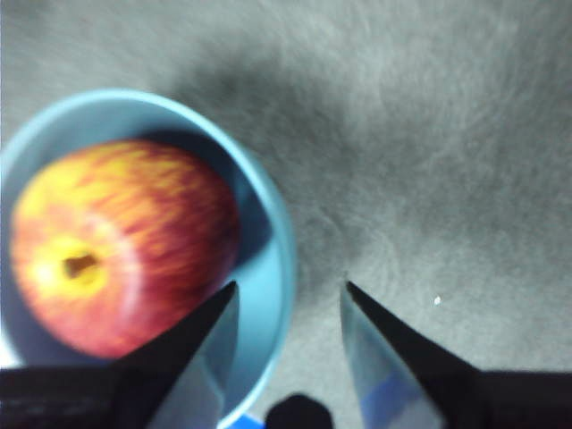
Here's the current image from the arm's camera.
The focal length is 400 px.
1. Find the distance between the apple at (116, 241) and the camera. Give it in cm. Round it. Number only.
12
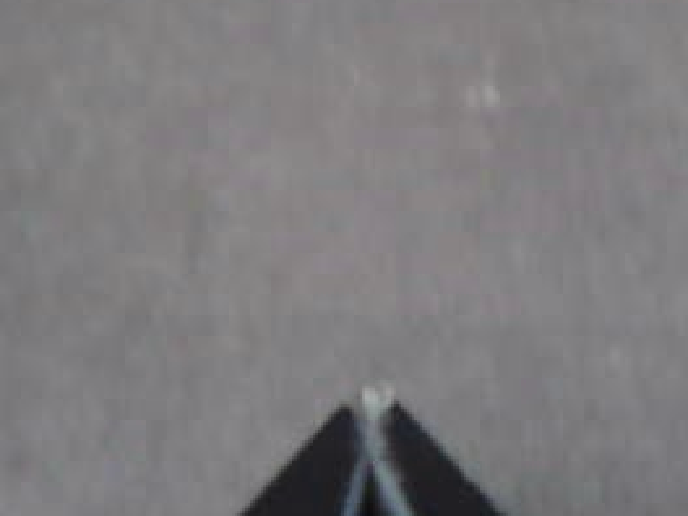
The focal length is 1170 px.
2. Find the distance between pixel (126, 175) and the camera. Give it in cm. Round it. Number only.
37
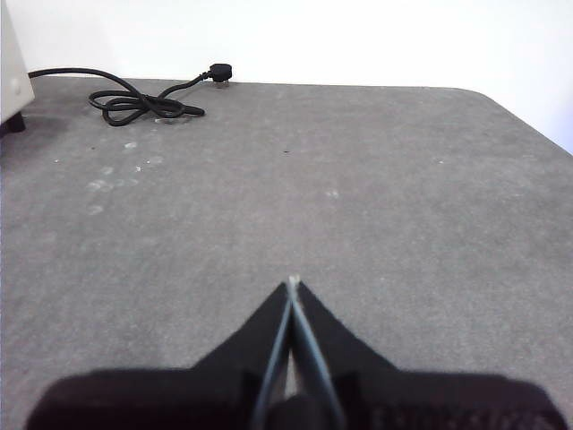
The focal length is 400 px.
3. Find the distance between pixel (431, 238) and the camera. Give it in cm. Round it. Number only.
36
